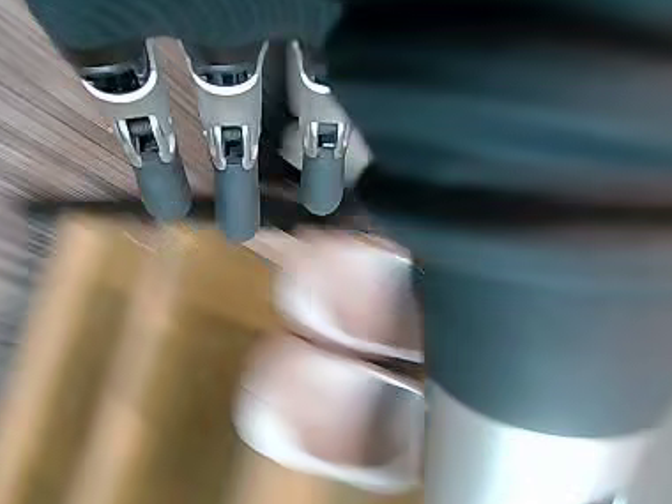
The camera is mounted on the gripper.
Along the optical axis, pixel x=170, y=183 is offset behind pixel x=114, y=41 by 5.4 centimetres.
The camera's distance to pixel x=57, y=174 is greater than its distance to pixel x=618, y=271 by 60.8 centimetres.
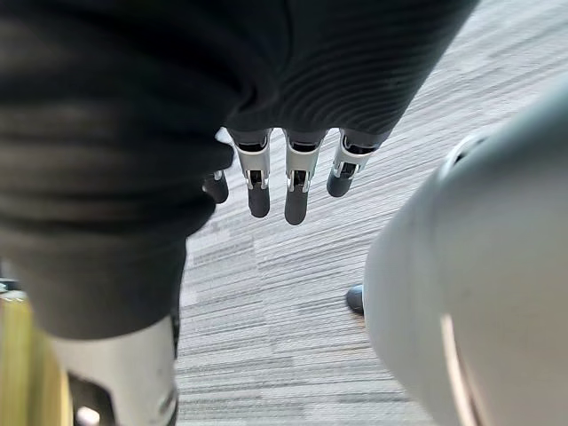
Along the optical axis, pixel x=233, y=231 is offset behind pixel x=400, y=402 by 24.0 centimetres.
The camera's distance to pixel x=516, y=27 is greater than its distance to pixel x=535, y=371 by 40.1 centimetres.
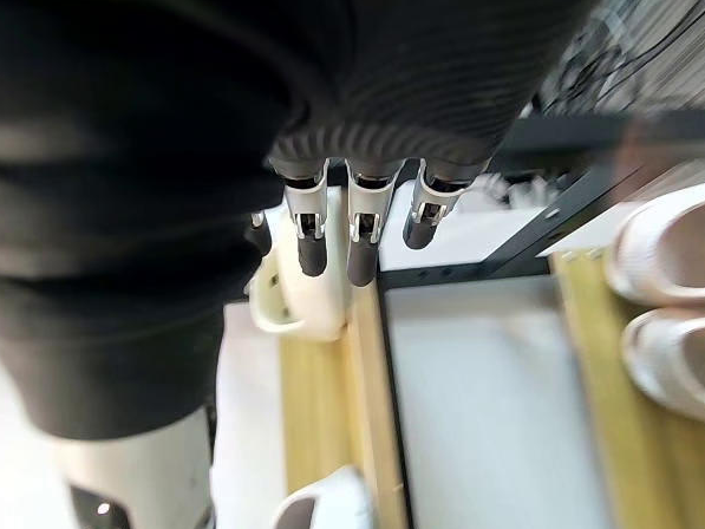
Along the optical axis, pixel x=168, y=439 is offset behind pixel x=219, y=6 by 2.5 centimetres.
